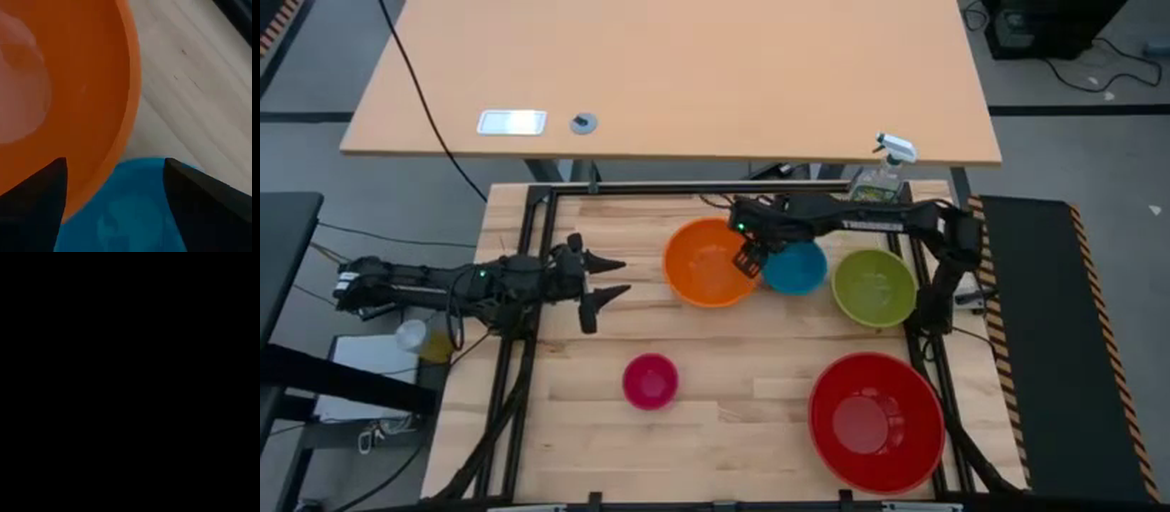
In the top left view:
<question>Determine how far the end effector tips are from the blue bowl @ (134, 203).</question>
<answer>About 13.7cm straight-line.</answer>
